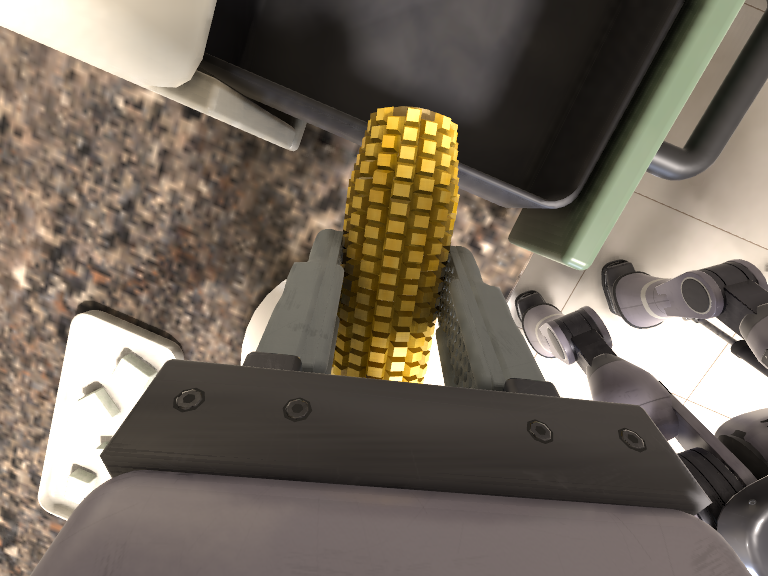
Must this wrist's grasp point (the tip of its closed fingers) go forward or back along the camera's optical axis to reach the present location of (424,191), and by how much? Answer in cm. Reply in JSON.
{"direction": "back", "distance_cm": 3.2}

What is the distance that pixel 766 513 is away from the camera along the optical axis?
1.413 ft

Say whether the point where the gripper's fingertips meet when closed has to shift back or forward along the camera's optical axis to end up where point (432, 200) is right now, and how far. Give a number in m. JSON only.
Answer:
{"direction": "back", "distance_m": 0.029}

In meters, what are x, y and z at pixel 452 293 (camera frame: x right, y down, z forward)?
(0.024, 0.002, 0.120)

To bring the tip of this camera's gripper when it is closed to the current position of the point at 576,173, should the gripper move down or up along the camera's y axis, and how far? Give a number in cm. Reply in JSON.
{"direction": "up", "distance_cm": 5.3}

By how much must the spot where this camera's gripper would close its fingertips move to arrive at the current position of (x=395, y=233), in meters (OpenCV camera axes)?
(0.001, -0.010, -0.030)

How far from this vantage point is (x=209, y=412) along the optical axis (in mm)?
57

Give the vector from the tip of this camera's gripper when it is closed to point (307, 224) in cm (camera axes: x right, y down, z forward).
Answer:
(-7.7, -5.2, 18.5)

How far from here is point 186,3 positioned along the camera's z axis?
13.9cm

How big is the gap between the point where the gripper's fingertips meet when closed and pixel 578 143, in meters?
0.144

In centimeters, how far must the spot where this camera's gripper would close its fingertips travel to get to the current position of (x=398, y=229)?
3.3

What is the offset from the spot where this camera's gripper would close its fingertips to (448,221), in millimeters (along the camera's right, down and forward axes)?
(21, -15, -22)

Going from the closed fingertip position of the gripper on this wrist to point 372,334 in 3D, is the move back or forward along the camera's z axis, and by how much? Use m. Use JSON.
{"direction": "back", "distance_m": 0.020}

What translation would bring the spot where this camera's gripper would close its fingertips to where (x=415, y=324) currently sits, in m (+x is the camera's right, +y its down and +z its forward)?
(0.009, 0.024, -0.018)

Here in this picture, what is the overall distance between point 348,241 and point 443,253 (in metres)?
0.037

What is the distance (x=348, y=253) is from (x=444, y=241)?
0.120ft

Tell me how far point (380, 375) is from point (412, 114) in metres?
0.094

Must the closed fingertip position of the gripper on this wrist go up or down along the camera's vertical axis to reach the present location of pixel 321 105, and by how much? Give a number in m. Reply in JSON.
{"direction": "up", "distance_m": 0.087}

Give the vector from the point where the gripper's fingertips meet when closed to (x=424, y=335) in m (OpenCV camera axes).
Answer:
(0.013, 0.028, -0.013)

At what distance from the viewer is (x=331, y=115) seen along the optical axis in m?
0.188
